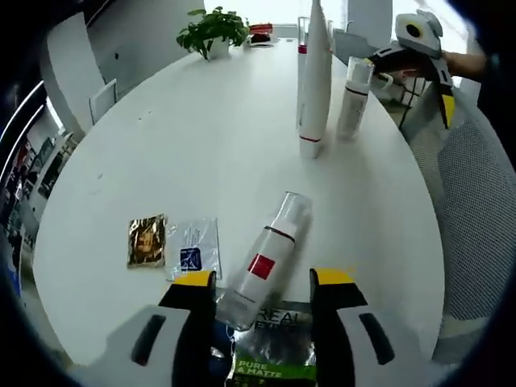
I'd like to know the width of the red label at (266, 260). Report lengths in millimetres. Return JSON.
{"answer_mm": 15}
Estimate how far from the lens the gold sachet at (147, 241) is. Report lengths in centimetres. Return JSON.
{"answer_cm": 16.2}
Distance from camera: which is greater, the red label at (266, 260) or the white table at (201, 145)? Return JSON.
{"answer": "white table"}
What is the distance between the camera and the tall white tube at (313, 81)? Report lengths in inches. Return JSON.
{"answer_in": 4.7}
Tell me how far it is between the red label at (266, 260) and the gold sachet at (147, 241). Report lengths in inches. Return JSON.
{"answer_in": 5.7}
